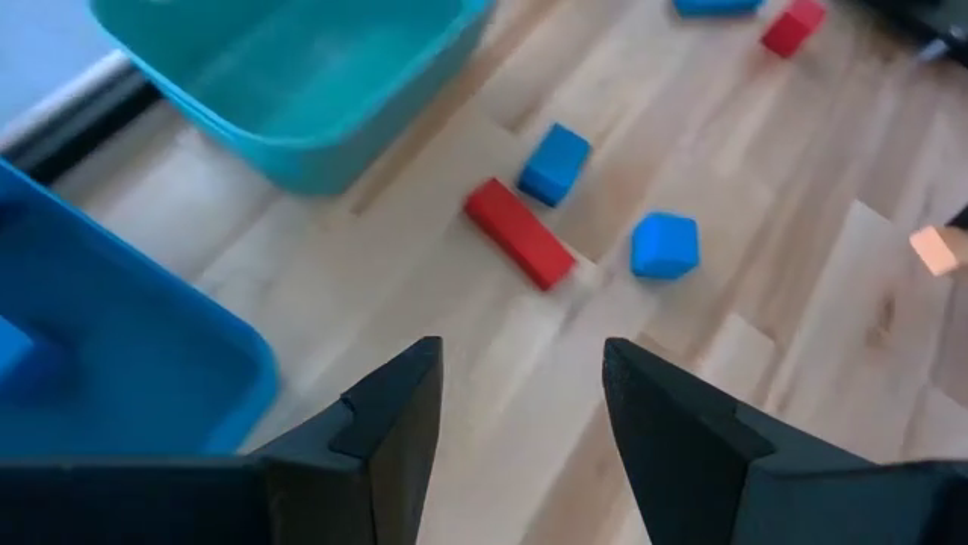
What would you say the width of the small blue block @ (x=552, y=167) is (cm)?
3.0 centimeters or so.

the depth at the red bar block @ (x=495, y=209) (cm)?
About 29.2 centimeters from the camera.

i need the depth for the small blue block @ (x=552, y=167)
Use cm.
30.2 centimeters or so.

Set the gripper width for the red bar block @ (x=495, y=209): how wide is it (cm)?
2.6 centimeters

